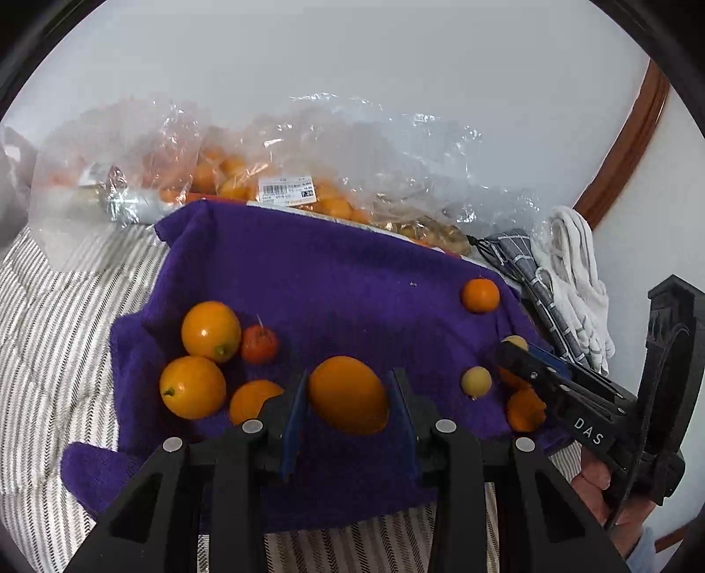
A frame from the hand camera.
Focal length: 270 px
The estimated width of the small red fruit located at (260, 345) is 2.2cm.
Comparing the small red fruit located at (260, 345) and the orange oval fruit located at (348, 396), the more distant object is the small red fruit.
